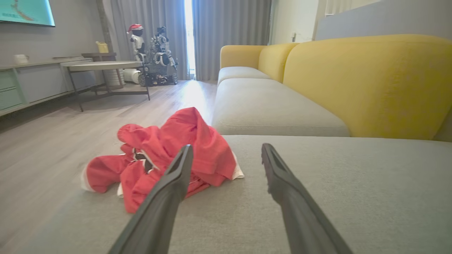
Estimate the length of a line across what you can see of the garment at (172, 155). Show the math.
Physical span ≈ 26.2 cm
Edge pixels: (82, 182), (225, 140)
Apparent span = √((225 − 82)² + (182 − 140)²) = 149 px
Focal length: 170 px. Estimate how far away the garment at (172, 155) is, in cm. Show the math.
Depth = focal length × physical span ÷ apparent span = 170 × 26.2 ÷ 149 = 29.9 cm
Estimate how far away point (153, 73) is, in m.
3.072
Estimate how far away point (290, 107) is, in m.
0.780
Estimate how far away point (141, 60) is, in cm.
318.6
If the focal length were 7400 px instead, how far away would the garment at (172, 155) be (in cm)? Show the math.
Depth = focal length × physical span ÷ apparent span = 7400 × 26.2 ÷ 149 = 1301.2 cm
